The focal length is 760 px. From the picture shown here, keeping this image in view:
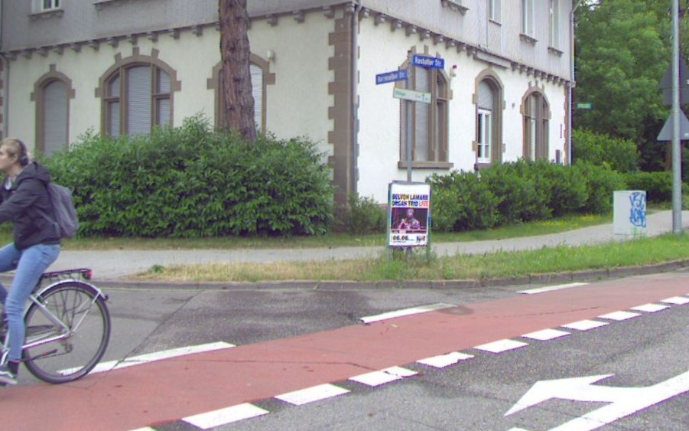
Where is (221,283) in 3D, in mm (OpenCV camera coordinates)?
(-1602, 844, 9855)

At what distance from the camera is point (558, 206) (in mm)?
21023

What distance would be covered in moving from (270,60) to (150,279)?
841 cm

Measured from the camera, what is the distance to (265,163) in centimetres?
1347

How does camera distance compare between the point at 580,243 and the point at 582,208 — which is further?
the point at 582,208

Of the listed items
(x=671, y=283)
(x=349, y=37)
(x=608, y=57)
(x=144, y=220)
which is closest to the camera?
(x=671, y=283)

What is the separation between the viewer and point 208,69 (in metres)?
18.3

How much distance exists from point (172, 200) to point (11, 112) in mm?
12024

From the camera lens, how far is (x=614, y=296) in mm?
9158

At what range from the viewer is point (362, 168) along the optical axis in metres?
16.8

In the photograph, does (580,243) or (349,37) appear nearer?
(580,243)

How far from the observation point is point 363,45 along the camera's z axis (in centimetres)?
1669

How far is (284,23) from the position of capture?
16946mm

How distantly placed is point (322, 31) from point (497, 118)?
915 cm

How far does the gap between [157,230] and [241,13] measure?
4.25m

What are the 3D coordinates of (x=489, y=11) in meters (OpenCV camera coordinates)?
(4.31, -5.86, 22.54)

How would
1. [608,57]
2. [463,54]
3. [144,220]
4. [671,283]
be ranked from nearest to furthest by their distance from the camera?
[671,283] < [144,220] < [463,54] < [608,57]

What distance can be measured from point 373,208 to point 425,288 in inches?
218

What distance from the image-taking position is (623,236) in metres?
15.4

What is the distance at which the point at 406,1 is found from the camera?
59.2 feet

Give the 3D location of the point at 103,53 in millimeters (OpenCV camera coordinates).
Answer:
(-6628, -4246, 20244)

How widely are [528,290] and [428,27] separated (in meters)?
10.7

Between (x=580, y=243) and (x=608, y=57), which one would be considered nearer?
(x=580, y=243)
